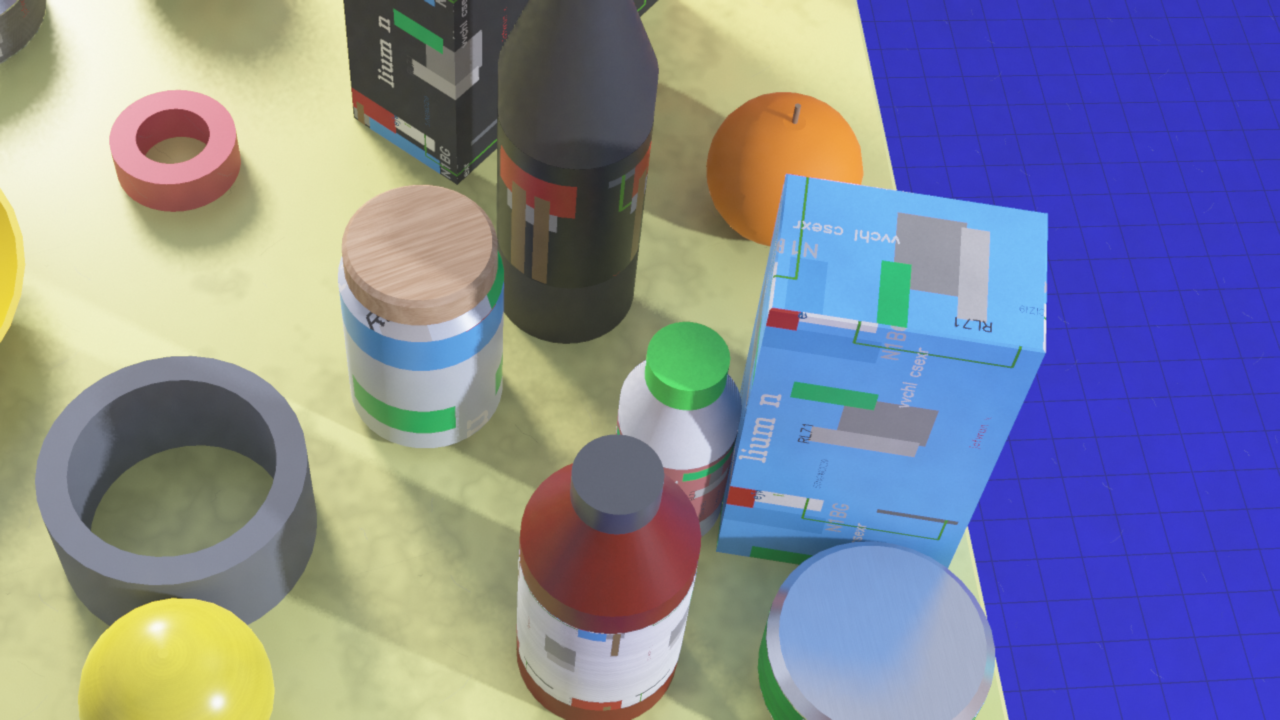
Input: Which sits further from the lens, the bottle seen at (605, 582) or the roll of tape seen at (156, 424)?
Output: The roll of tape.
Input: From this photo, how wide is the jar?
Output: Around 6.0 centimetres.
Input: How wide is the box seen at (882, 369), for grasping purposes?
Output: Around 9.4 centimetres.
